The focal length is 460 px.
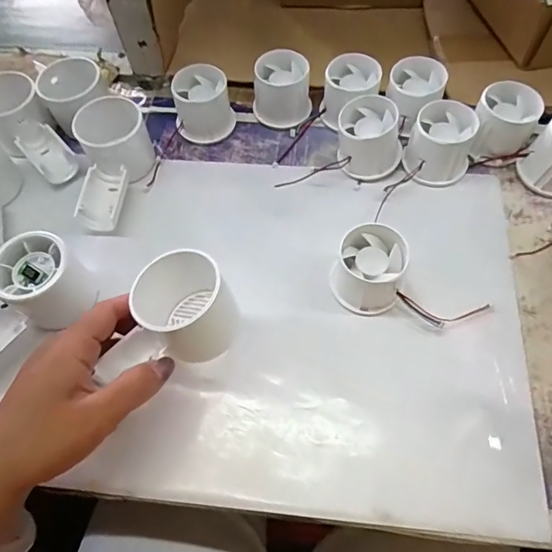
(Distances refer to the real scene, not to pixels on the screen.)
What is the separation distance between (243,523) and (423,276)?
0.318 m

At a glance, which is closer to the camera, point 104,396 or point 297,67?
point 104,396

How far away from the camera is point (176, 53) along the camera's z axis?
500mm

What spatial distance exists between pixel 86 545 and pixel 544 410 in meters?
0.441

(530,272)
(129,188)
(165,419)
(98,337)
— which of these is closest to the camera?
(98,337)

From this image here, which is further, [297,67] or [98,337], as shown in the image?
[297,67]

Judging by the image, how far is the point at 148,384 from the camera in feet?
0.893

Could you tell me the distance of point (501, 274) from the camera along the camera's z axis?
0.371m

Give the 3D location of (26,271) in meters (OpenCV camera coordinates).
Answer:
(-0.182, -0.003, 0.333)

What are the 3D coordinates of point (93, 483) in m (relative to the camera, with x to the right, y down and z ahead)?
(-0.124, 0.142, 0.312)

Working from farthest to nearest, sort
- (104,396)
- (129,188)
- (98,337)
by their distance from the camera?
(129,188) > (98,337) > (104,396)

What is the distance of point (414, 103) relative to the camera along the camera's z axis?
0.417 meters

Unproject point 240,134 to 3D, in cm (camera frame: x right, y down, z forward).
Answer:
(-3.5, -14.2, 45.7)

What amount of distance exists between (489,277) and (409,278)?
0.066m

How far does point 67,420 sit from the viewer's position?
0.247 metres

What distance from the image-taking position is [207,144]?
45.2cm

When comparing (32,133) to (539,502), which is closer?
(539,502)

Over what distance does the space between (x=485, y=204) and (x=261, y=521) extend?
0.408 m

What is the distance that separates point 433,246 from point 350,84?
17.6cm

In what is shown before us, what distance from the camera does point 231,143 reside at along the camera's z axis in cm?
45.4

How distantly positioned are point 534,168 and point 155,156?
341 mm

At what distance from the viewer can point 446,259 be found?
1.247 ft

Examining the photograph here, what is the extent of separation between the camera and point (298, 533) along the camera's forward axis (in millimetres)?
507
